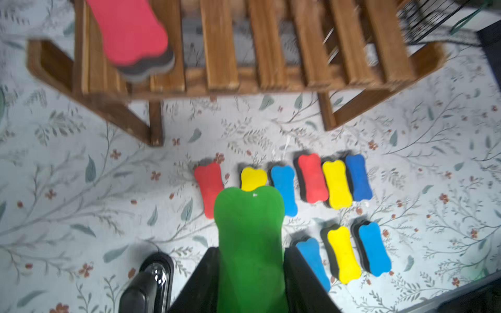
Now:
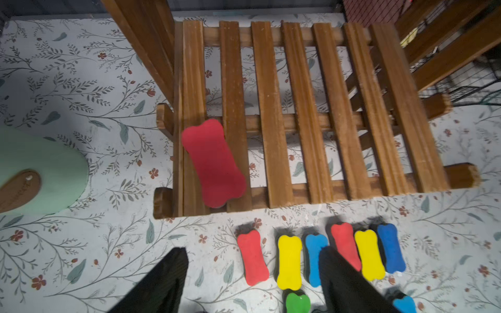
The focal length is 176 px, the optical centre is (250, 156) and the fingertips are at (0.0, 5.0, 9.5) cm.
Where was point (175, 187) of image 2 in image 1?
[79, 57]
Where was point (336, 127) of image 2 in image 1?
[293, 7]
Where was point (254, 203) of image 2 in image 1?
[189, 86]
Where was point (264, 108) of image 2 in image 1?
out of view
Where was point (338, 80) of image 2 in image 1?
out of view
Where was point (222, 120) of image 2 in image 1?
out of view
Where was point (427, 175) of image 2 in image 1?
[393, 63]
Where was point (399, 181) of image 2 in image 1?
[362, 67]
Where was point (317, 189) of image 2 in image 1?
[267, 71]
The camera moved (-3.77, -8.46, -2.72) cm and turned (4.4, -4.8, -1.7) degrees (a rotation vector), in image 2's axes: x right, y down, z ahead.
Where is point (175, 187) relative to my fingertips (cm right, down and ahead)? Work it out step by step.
In image 1: (79, 57)
Lens distortion: small
Without the rotation = (79, 57) rotated by (-4.4, 4.8, 1.7) degrees = (114, 76)
Disparity in y = 76 - 187 = -111 px
Pixels from centre = 76 - 156 = -80 px
Depth = (focal length * move down - pixels from centre * move ahead) / disparity = (176 * (-8.46) - (-80) * (-2.72)) / (-111) = (-1488.96 - 217.6) / (-111) = -1706.56 / (-111) = 15.4 cm
Right of the camera = (x - centre x) * depth / focal length = (175 - 250) * 15.4 / 176 = -6.6 cm
Down from the camera = (y - centre y) * depth / focal length = (187 - 156) * 15.4 / 176 = 2.7 cm
From the fingertips = (right, down, depth) - fingertips = (-6.6, 2.7, 15.4) - (0.0, 5.0, 9.5) = (-6.6, -2.3, 5.9) cm
Would closing now pinch that exact spot? no
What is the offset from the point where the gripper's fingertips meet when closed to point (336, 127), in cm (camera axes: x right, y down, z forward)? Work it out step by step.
In image 1: (293, 7)
Lens distortion: small
Without the rotation = (293, 7) rotated by (-4.4, 4.8, 1.7) degrees = (310, 27)
Disparity in y = 27 - 127 = -100 px
Pixels from centre = 27 - 156 = -129 px
Depth = (focal length * move down - pixels from centre * move ahead) / disparity = (176 * (-8.46) - (-129) * (-2.72)) / (-100) = (-1488.96 - 350.88) / (-100) = -1839.84 / (-100) = 18.4 cm
Right of the camera ~ 9.0 cm
Down from the camera ~ -2.8 cm
From the fingertips = (right, down, depth) - fingertips = (9.0, -2.8, 18.4) - (0.0, 5.0, 9.5) = (9.0, -7.8, 8.9) cm
Would closing now pinch that exact spot? no
